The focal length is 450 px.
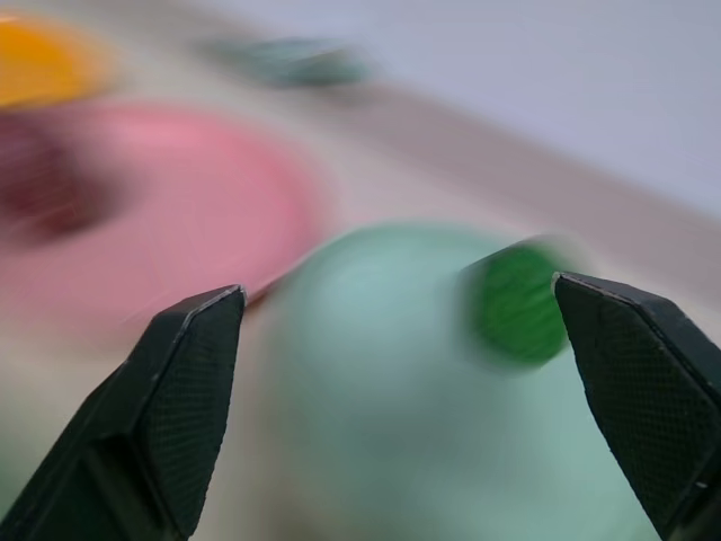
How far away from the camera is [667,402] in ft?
0.214

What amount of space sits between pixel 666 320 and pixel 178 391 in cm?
7.6

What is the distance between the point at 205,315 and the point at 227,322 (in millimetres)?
11

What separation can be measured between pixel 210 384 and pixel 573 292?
0.244ft

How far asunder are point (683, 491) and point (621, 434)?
0.049ft

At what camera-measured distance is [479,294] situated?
0.225 metres

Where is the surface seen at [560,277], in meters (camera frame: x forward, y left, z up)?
(0.098, -0.046, -0.002)

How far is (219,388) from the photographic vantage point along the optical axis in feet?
0.274

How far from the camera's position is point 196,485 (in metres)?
0.072

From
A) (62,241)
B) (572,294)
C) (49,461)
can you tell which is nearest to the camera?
(49,461)

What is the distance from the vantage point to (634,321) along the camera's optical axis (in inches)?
2.84

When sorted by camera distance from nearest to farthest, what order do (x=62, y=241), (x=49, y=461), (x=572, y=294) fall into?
(x=49, y=461), (x=572, y=294), (x=62, y=241)

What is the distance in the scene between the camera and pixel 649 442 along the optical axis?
70 millimetres

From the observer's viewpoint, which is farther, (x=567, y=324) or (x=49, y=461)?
(x=567, y=324)

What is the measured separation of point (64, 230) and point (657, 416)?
24.8 centimetres

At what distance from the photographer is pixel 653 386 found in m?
0.068

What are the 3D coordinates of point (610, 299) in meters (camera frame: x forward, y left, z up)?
(0.079, -0.046, -0.005)

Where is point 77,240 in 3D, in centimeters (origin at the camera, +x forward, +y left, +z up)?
(21.7, 13.7, 1.5)

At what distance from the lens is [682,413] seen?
6.2 cm

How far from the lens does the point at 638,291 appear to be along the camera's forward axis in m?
0.079

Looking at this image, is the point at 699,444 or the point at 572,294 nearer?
the point at 699,444

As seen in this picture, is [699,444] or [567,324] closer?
[699,444]
